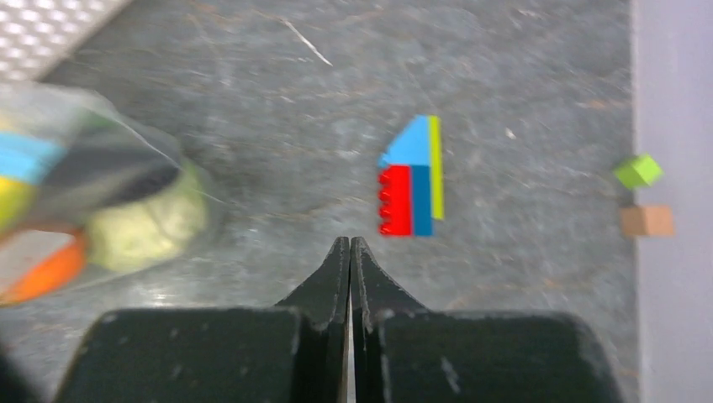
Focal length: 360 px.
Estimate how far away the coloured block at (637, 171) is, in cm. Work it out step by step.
True size ≈ 3.2 cm
Edge pixels: (629, 159), (647, 185)
Size in the image = √((647 - 629)² + (185 - 159)²) = 32 px
Depth = focal length × true size / size in the image = 360 × 3.2 / 32 = 36.0 cm
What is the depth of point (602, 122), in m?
0.398
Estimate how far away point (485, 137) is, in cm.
37.5
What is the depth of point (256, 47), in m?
0.356
